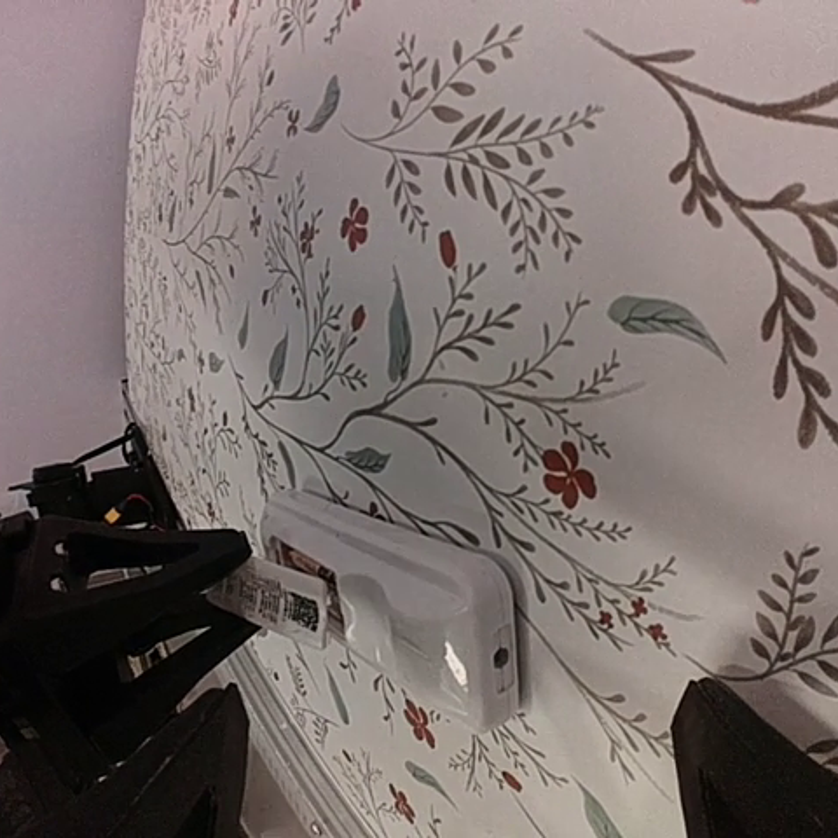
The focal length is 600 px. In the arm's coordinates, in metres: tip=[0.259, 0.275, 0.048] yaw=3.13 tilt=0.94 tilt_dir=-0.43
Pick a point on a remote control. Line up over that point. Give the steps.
Remote control: pixel (414, 610)
Where the gripper would land: (608, 646)
Gap right in the picture ~ -0.043 m
Gap up in the picture ~ 0.002 m
Picture right, in the arm's axes = (cos(yaw), sin(yaw)) = (cos(3.13), sin(3.13)) = (-1.000, 0.012)
Picture up, in the arm's axes = (-sin(yaw), cos(yaw)) = (-0.012, -1.000)
Move = gap right * picture right + gap up * picture up = -0.043 * (-1.000, 0.012) + 0.002 * (-0.012, -1.000) = (0.043, -0.003) m
New position = tip + move = (0.259, 0.275) + (0.043, -0.003) = (0.302, 0.272) m
Length of the move = sqrt(0.043**2 + (-0.003)**2) = 0.043 m
Lined up already (within 0.02 m)? 0.043 >= 0.02, so no
